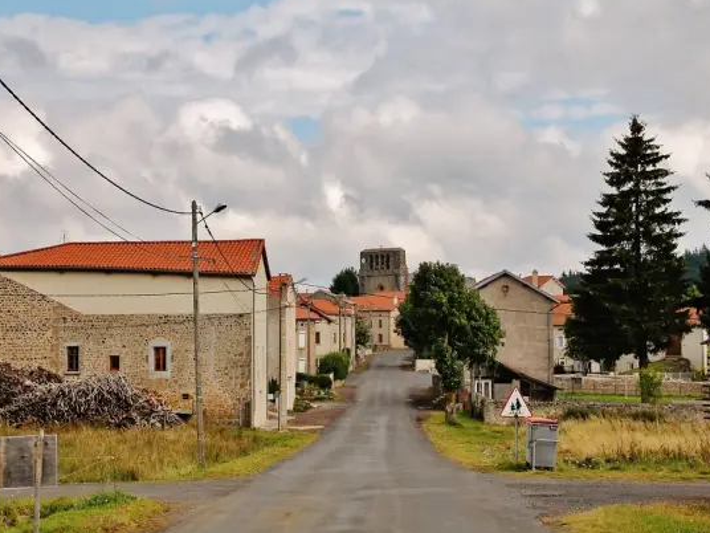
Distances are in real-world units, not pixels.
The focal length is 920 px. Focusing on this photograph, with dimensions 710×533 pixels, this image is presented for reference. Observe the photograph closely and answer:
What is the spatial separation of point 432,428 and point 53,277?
65.9 ft

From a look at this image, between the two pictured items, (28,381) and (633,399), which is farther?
(633,399)

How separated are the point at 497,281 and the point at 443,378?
445 inches

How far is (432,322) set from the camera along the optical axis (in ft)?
188

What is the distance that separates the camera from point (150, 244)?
48.9 m

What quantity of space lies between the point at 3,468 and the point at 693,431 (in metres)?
26.8

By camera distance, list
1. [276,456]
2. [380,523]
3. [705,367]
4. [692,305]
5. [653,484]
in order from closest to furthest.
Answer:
[380,523] < [653,484] < [276,456] < [692,305] < [705,367]

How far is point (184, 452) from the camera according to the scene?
96.8ft

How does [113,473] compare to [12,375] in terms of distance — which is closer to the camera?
[113,473]

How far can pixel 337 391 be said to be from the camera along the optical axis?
71.8 meters

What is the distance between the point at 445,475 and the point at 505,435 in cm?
1669

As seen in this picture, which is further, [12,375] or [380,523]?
[12,375]

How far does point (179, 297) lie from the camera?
45.1m

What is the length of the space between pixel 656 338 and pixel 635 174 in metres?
9.87

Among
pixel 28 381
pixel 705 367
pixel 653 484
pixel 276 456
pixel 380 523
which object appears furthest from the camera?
pixel 705 367

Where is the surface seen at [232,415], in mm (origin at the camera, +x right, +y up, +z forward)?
(-5892, -7167, 44418)

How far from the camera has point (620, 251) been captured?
53.5 m

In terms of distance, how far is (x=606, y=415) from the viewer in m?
43.0

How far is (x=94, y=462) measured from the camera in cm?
2691

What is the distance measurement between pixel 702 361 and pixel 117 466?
65101mm

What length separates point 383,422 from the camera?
49.3 metres

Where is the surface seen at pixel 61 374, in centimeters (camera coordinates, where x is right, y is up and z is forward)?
(-1439, -529, 4535)

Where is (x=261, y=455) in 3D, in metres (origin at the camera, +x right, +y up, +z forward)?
(-3.22, -6.51, 31.83)
